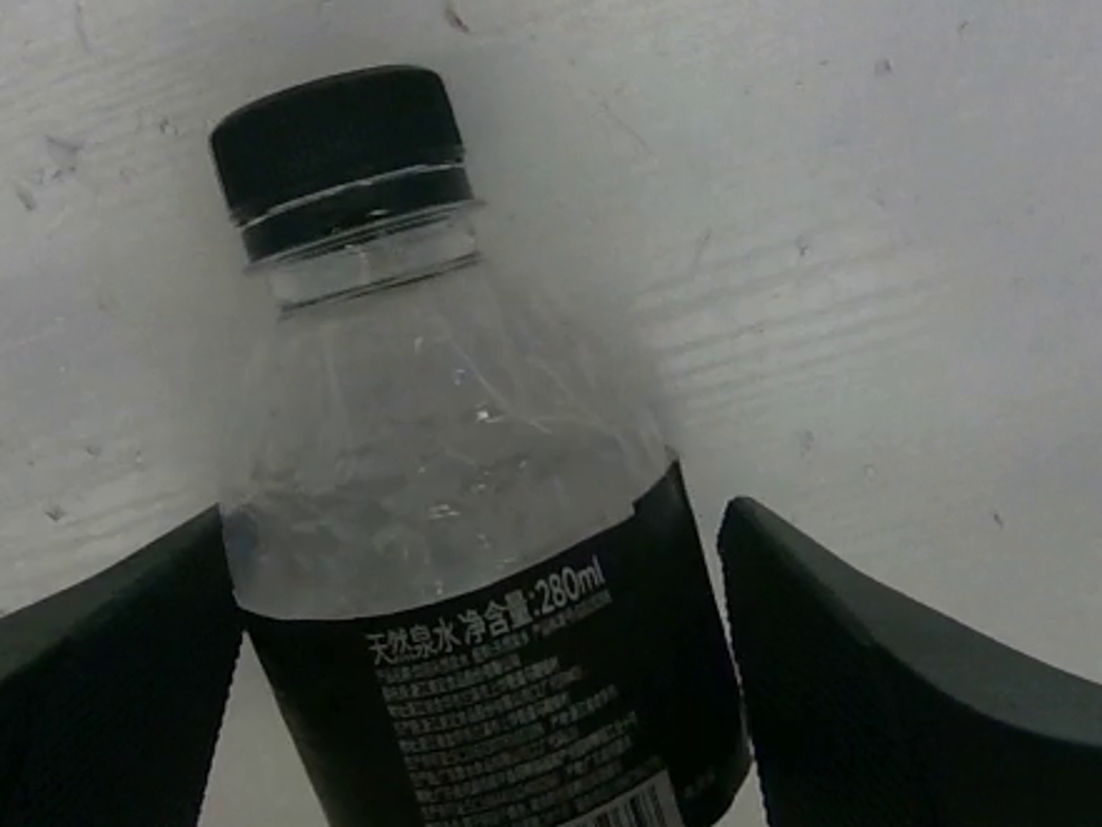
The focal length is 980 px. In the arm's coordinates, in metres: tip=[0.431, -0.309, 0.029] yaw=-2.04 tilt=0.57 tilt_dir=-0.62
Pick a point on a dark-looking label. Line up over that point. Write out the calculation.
Dark-looking label: at (518, 743)
Spot straight below the gripper: (476, 563)
Offset right in the image ~ 0.002 m
Offset up in the image ~ -0.004 m
Image right, in the arm's axes = (cos(yaw), sin(yaw)) = (cos(-2.04), sin(-2.04)) = (-0.452, -0.892)
Image up, in the arm's axes = (-sin(yaw), cos(yaw)) = (0.892, -0.452)
Move = offset right * image right + offset up * image up = 0.002 * (-0.452, -0.892) + (-0.004) * (0.892, -0.452) = (-0.004, 0.000) m
Goal = tip + move = (0.431, -0.309) + (-0.004, 0.000) = (0.427, -0.309) m
Length of the move = sqrt((-0.004)**2 + 0.000**2) = 0.004 m
Lined up already (within 0.02 m)? 0.004 < 0.02, so yes
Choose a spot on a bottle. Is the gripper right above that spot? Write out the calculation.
Bottle: at (473, 580)
Spot straight below the gripper: (476, 563)
Offset right in the image ~ -0.004 m
Offset up in the image ~ 0.016 m
Image right, in the arm's axes = (cos(yaw), sin(yaw)) = (cos(-2.04), sin(-2.04)) = (-0.452, -0.892)
Image up, in the arm's axes = (-sin(yaw), cos(yaw)) = (0.892, -0.452)
Move = offset right * image right + offset up * image up = -0.004 * (-0.452, -0.892) + 0.016 * (0.892, -0.452) = (0.016, -0.004) m
Goal = tip + move = (0.431, -0.309) + (0.016, -0.004) = (0.447, -0.313) m
Length of the move = sqrt(0.016**2 + (-0.004)**2) = 0.016 m
Lined up (within 0.02 m)? 0.016 < 0.02, so yes
